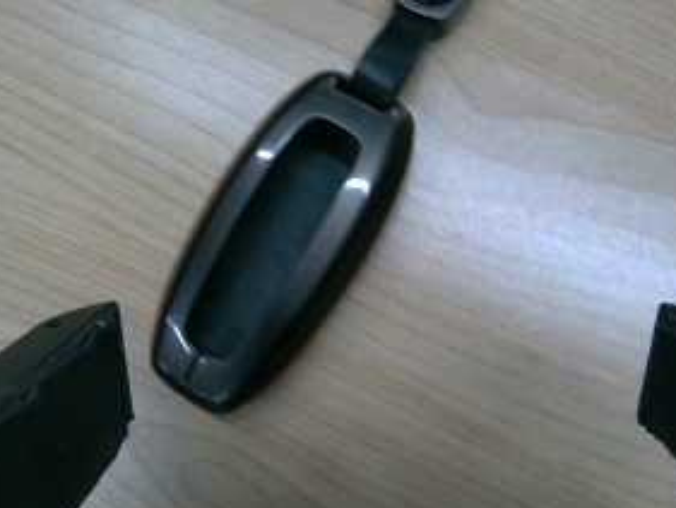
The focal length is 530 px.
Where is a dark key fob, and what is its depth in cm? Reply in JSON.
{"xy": [292, 234], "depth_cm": 12.9}
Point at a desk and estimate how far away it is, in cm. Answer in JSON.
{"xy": [607, 181], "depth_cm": 13.3}
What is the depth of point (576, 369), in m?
0.130
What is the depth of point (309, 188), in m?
0.130
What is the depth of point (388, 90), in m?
0.132
